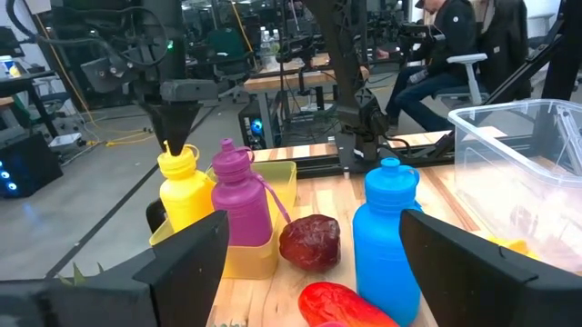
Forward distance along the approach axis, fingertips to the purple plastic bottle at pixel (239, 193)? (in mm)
~241 mm
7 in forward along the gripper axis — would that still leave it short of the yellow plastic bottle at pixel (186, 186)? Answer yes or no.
yes
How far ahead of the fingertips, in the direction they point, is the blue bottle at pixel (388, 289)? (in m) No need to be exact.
~0.14 m
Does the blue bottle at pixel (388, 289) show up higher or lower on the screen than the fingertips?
lower
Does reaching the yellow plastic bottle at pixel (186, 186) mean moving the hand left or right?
left
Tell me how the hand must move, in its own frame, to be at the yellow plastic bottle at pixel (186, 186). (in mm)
156 mm to the left, 108 mm down, 271 mm forward
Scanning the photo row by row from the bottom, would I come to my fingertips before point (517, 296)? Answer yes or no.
no
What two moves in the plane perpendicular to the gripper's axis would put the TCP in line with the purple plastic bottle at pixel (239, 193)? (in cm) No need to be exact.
8 cm to the left, 10 cm down
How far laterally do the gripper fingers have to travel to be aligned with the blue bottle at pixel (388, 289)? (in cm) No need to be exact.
9 cm to the right
